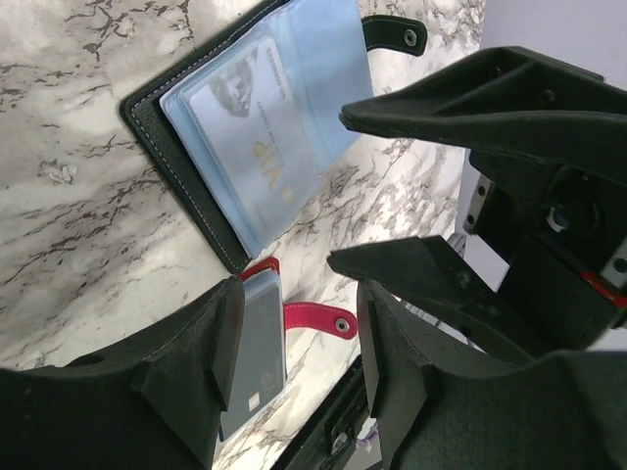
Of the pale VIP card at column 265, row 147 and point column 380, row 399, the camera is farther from the pale VIP card at column 265, row 147.
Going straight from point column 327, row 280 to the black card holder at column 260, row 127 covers fifteen centimetres.
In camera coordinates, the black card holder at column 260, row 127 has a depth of eighteen centimetres.
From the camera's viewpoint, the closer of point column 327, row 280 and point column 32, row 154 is point column 32, row 154.
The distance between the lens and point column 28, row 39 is eleven centimetres.
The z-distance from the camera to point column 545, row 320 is eighteen centimetres.
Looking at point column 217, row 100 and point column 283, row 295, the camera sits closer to point column 217, row 100.
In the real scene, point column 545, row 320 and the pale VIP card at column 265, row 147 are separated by sixteen centimetres, point to point.
